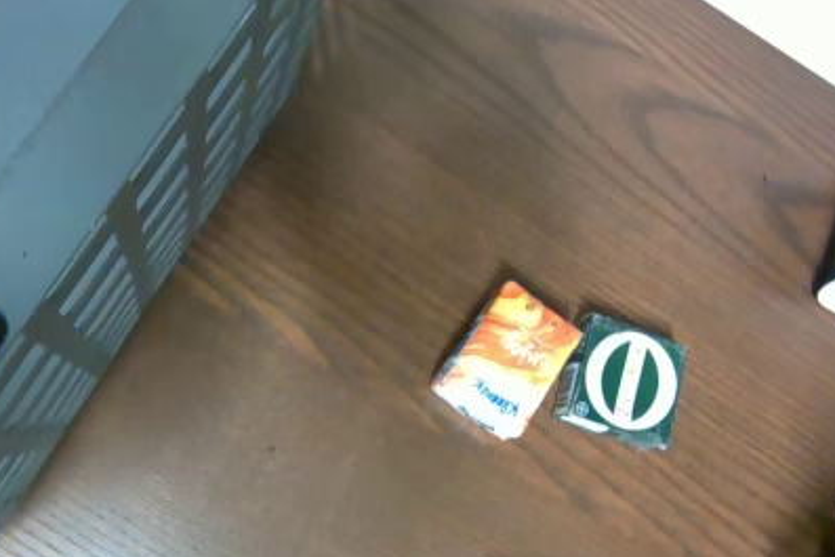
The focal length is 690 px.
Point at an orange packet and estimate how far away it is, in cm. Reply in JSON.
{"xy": [499, 373], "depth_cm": 36.9}
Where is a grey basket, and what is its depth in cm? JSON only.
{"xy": [158, 110], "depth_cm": 18.2}
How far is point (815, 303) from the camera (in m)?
0.444
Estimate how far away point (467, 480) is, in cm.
39.1
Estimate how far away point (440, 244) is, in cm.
40.6
